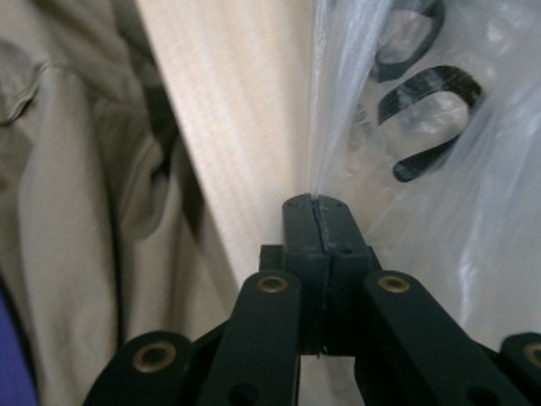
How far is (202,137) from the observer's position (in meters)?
0.120

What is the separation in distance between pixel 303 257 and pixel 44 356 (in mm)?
115

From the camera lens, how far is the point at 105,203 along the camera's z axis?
0.134m

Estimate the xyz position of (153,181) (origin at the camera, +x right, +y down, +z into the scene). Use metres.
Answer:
(-0.052, -0.009, 0.165)

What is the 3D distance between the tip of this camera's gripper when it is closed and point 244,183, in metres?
0.025

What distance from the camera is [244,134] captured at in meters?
0.119

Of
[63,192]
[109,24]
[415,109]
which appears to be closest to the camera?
[415,109]

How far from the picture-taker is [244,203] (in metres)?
0.118

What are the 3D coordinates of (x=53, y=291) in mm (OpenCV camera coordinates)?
(-76, 31, 130)

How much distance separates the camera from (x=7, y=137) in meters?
0.149

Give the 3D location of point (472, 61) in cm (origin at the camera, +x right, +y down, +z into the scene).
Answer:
(5.8, -4.0, 10.3)

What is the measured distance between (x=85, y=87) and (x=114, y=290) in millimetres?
73

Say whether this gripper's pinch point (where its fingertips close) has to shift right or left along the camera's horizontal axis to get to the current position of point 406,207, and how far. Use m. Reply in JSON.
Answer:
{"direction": "right", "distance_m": 0.029}

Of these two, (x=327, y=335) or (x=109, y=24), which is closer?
(x=327, y=335)

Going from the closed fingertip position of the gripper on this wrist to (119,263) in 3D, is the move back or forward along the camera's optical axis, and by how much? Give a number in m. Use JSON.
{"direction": "forward", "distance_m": 0.028}

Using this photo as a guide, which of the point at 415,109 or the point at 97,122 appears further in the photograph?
the point at 97,122

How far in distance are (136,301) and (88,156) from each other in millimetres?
56

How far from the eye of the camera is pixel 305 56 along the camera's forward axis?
0.110 metres

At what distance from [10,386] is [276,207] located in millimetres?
120

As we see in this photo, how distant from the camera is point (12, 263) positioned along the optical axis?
14.7 cm

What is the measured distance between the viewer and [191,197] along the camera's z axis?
156 mm

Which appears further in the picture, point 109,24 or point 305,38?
point 109,24

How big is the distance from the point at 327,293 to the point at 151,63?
0.144 m

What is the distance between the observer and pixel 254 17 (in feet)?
0.394

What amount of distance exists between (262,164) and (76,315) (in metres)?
0.084

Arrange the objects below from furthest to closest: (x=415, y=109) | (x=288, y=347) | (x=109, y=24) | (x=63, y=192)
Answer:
(x=109, y=24) → (x=63, y=192) → (x=415, y=109) → (x=288, y=347)

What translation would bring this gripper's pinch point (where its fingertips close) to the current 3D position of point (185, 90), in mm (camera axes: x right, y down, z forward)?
(-40, -43, 10)
